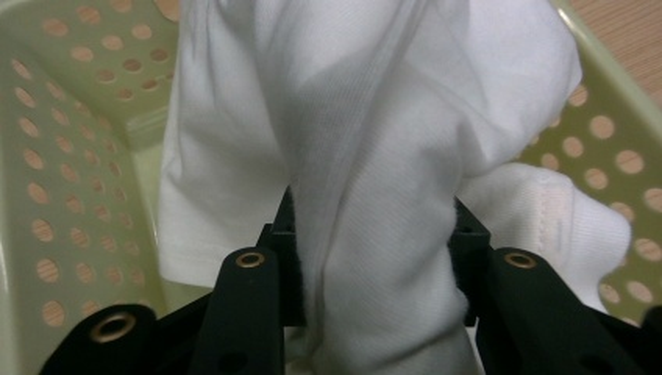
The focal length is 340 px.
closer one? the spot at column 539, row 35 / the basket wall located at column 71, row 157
The spot at column 539, row 35 is the nearer one.
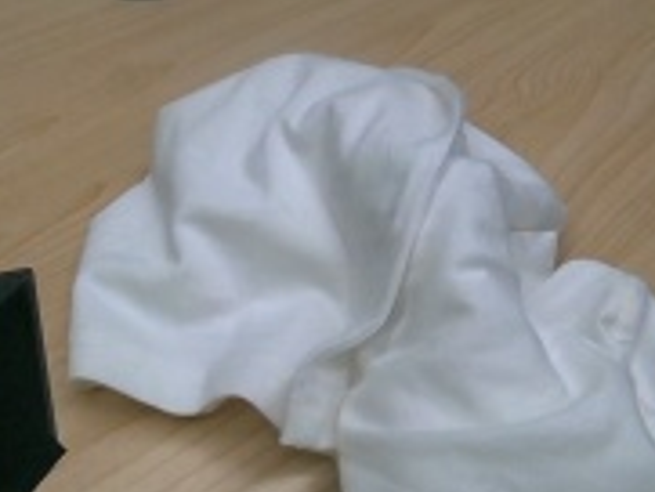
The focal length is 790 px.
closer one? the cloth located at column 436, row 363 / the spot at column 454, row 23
The cloth located at column 436, row 363 is the nearer one.
